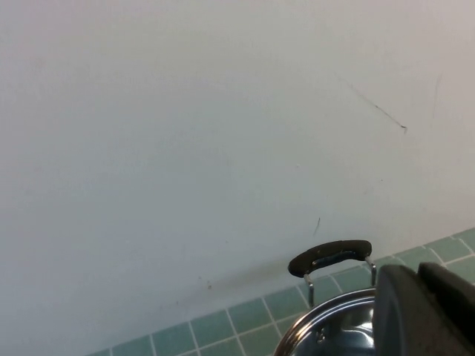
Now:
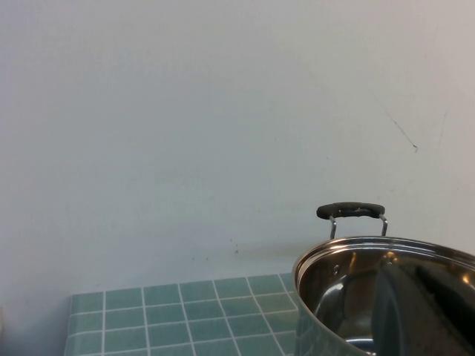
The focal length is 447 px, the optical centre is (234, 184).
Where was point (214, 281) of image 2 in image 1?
[190, 323]
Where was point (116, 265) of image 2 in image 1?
[73, 337]
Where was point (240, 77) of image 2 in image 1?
[164, 106]
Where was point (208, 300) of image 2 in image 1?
[187, 353]
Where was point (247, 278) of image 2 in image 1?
[228, 310]
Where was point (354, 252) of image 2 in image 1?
[340, 310]
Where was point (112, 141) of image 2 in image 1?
[20, 220]
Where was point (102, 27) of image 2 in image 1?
out of view
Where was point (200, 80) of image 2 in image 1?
[112, 123]
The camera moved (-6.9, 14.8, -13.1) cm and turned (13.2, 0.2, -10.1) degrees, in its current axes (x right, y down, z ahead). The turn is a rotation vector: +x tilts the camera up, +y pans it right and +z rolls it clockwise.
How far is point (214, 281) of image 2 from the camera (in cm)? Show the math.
In image 1: (190, 323)
Lens distortion: small
With the camera's turn undone = (190, 323) rotated by (-13.2, -0.2, 10.1) degrees = (148, 435)
Disparity in y = 435 - 281 = 154 px
Pixels from centre = 435 - 184 = 251 px
Depth = (focal length * move down - pixels from centre * move ahead) / disparity = (447 * 14.8 - 251 * (-13.1)) / 154 = (6615.6 - (-3288.1)) / 154 = 9903.7 / 154 = 64.3 cm
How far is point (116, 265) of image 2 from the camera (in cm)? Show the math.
In image 1: (73, 337)
Lens distortion: small
With the camera's turn undone = (73, 337) rotated by (-13.2, -0.2, 10.1) degrees = (17, 428)
Disparity in y = 428 - 265 = 163 px
Pixels from centre = 428 - 184 = 244 px
Depth = (focal length * move down - pixels from centre * move ahead) / disparity = (447 * 14.8 - 244 * (-13.1)) / 163 = (6615.6 - (-3196.4)) / 163 = 9812 / 163 = 60.2 cm
